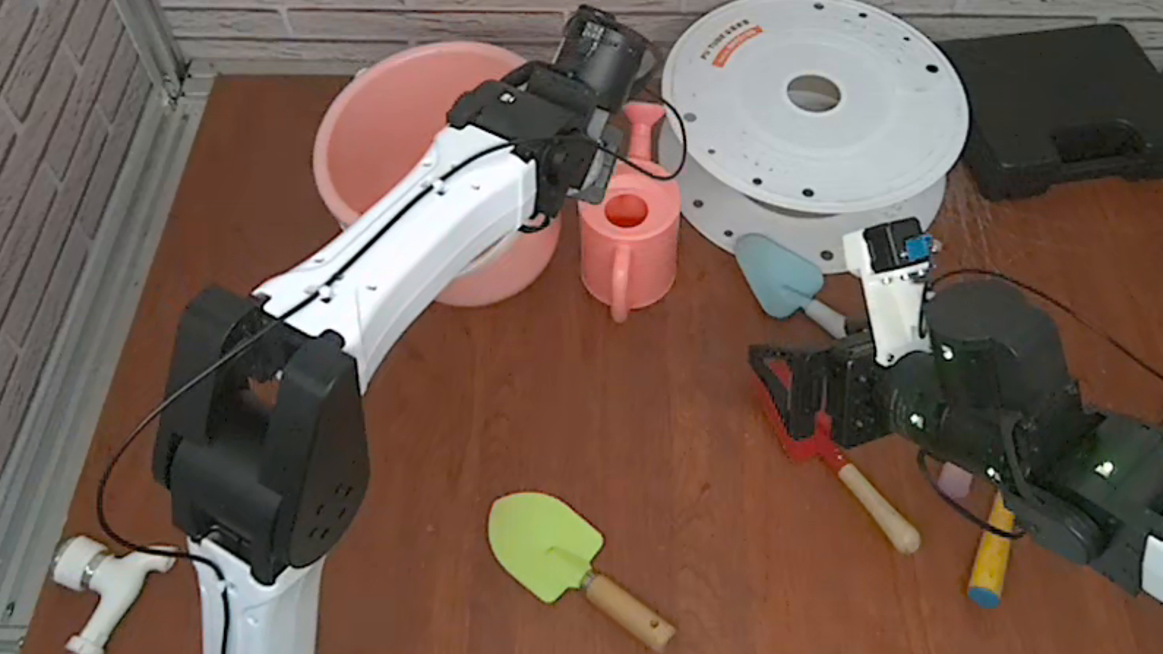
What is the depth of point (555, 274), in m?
1.023
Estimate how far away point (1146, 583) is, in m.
0.552
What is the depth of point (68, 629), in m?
0.832
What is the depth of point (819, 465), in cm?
92.9
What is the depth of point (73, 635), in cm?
82.0
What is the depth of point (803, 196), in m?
0.994
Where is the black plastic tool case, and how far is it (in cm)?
(1056, 104), 111.0 cm
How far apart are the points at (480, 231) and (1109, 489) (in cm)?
36.8
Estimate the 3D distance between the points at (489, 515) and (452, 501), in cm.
3.5
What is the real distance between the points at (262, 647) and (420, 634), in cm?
29.1
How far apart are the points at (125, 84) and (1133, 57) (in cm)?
113.0
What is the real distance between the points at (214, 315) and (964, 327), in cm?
39.9
